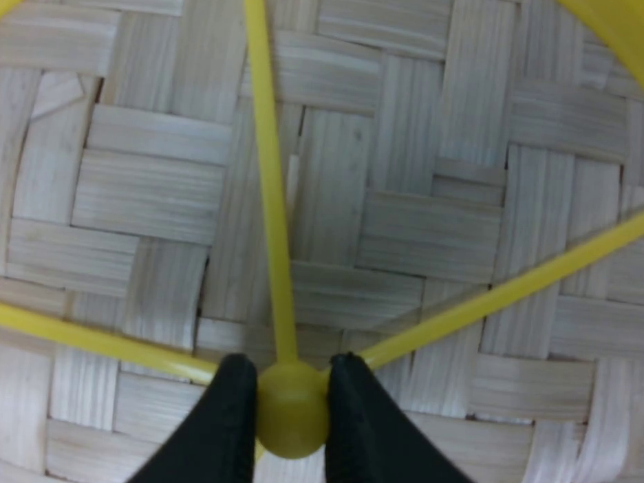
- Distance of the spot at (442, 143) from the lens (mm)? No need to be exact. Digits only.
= 124
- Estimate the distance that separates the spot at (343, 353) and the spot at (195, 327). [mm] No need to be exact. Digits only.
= 32
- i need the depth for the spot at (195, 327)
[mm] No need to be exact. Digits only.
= 127
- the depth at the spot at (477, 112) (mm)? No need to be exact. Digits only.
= 125
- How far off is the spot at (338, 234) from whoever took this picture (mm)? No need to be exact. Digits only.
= 123
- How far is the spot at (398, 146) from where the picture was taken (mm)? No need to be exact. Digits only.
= 123
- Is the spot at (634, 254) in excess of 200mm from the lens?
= No.
